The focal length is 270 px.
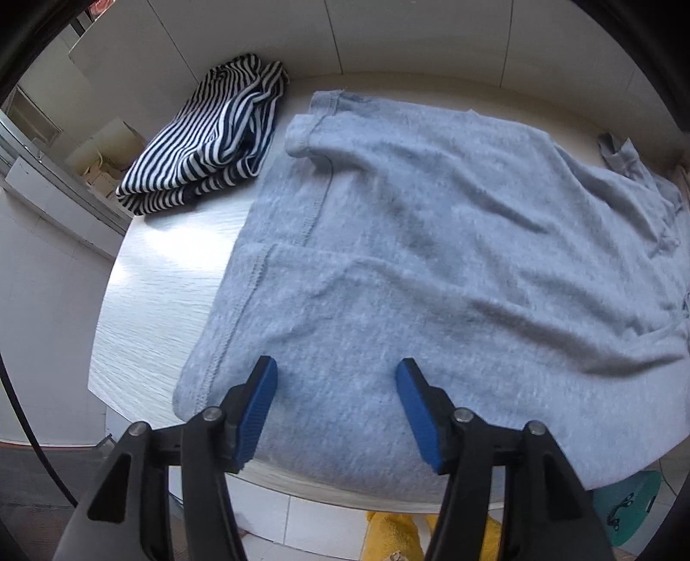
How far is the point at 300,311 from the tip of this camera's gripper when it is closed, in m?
0.033

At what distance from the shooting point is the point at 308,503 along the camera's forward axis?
72.8 centimetres

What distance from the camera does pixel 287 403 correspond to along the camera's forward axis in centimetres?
12.5

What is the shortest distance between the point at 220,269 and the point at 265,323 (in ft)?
0.238

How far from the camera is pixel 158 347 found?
0.173 meters

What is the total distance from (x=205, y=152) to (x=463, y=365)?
23.9 cm

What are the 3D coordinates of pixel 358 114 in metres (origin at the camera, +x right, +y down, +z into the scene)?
(0.016, -0.152, 0.191)

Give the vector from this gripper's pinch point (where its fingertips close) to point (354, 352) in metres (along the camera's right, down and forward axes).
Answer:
(0.008, -0.004, 0.002)

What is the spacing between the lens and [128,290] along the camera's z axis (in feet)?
0.667

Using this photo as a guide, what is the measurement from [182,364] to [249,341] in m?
0.074

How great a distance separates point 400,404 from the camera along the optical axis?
0.393 feet

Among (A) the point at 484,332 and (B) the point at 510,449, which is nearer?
(B) the point at 510,449

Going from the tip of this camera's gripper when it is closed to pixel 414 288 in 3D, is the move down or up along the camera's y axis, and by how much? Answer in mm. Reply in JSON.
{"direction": "up", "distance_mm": 37}

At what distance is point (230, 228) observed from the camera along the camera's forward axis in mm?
193

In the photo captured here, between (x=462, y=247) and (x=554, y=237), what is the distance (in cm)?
7.7

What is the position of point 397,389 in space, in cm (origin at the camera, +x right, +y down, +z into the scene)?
(2.8, 4.8, 12.2)

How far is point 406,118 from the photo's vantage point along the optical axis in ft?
0.610

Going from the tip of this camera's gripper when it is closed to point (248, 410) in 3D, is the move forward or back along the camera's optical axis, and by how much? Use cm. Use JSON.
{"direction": "back", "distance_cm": 5.2}

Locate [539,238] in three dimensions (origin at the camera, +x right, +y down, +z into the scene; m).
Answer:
(0.134, -0.036, 0.138)

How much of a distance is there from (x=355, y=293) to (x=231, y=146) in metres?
0.163

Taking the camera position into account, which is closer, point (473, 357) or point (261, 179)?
point (473, 357)

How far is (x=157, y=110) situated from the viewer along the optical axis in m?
0.272

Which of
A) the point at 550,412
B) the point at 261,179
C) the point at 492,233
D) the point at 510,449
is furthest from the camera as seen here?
the point at 261,179

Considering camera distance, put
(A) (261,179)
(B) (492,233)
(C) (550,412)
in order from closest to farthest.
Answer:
(C) (550,412)
(B) (492,233)
(A) (261,179)

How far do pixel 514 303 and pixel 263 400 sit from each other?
13.8 centimetres

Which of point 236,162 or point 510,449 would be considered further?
point 236,162

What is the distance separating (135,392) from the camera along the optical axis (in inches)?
6.43
